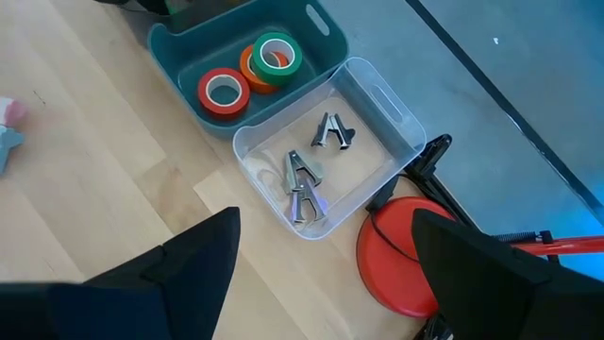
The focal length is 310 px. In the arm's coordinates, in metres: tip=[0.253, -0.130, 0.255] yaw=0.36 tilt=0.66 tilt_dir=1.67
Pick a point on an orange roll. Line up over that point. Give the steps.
Orange roll: pixel (260, 88)
Going straight down, the gripper lands at: (264, 245)
Error right in the image ≈ -0.013 m
Error up in the image ≈ 0.197 m
Image right, in the arm's axes = (cos(yaw), sin(yaw)) = (cos(0.36), sin(0.36)) = (0.936, 0.352)
Image up, in the arm's axes = (-sin(yaw), cos(yaw)) = (-0.352, 0.936)
Move = error right * image right + error up * image up = -0.013 * (0.936, 0.352) + 0.197 * (-0.352, 0.936) = (-0.082, 0.180) m
Goal = tip + move = (0.253, -0.130) + (-0.082, 0.180) = (0.171, 0.050) m
Distance to move = sqrt((-0.082)^2 + 0.180^2) = 0.198 m
Lined up before the move (within 0.02 m)? 0.198 >= 0.02, so no
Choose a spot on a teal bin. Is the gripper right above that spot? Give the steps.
Teal bin: pixel (198, 50)
Going straight down, the gripper lands at: (264, 245)
Error right in the image ≈ -0.095 m
Error up in the image ≈ 0.239 m
Image right, in the arm's axes = (cos(yaw), sin(yaw)) = (cos(0.36), sin(0.36)) = (0.936, 0.352)
Image up, in the arm's axes = (-sin(yaw), cos(yaw)) = (-0.352, 0.936)
Move = error right * image right + error up * image up = -0.095 * (0.936, 0.352) + 0.239 * (-0.352, 0.936) = (-0.173, 0.190) m
Goal = tip + move = (0.253, -0.130) + (-0.173, 0.190) = (0.080, 0.060) m
Distance to move = sqrt((-0.173)^2 + 0.190^2) = 0.257 m
Lined up (within 0.02 m)? 0.257 >= 0.02, so no
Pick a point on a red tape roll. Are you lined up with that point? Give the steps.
Red tape roll: pixel (221, 76)
Going straight down, the gripper lands at: (264, 245)
Error right in the image ≈ -0.064 m
Error up in the image ≈ 0.200 m
Image right, in the arm's axes = (cos(yaw), sin(yaw)) = (cos(0.36), sin(0.36)) = (0.936, 0.352)
Image up, in the arm's axes = (-sin(yaw), cos(yaw)) = (-0.352, 0.936)
Move = error right * image right + error up * image up = -0.064 * (0.936, 0.352) + 0.200 * (-0.352, 0.936) = (-0.130, 0.165) m
Goal = tip + move = (0.253, -0.130) + (-0.130, 0.165) = (0.123, 0.035) m
Distance to move = sqrt((-0.130)^2 + 0.165^2) = 0.210 m
Lined up (within 0.02 m)? 0.210 >= 0.02, so no
